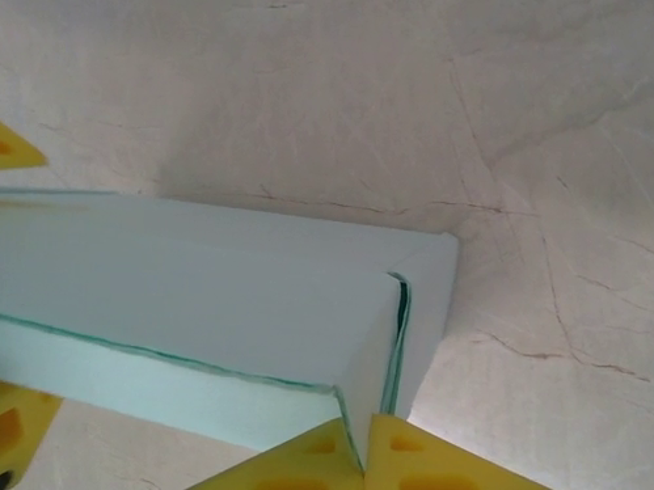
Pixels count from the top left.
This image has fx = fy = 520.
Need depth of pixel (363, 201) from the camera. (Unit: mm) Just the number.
206
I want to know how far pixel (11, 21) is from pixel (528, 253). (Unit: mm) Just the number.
304
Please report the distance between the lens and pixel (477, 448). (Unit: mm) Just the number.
189
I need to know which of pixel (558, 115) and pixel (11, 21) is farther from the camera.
pixel (11, 21)
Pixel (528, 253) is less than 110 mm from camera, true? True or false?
False.
